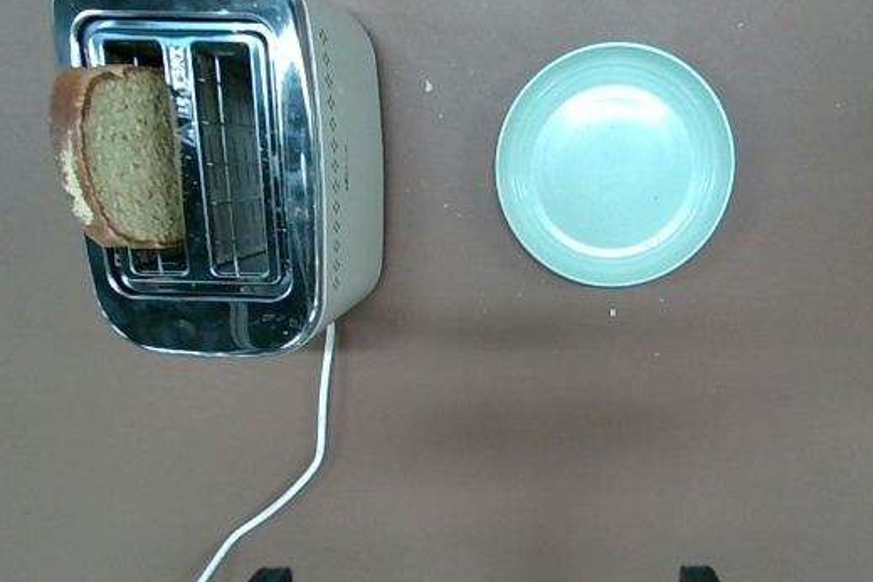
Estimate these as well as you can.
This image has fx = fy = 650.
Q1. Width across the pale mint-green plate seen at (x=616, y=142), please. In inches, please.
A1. 7.8

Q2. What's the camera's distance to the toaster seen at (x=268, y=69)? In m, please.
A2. 0.380

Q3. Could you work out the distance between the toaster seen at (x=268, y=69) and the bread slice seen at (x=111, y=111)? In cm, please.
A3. 8.9

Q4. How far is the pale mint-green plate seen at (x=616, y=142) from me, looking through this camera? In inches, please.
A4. 21.8

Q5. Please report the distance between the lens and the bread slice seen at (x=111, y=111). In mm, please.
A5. 364

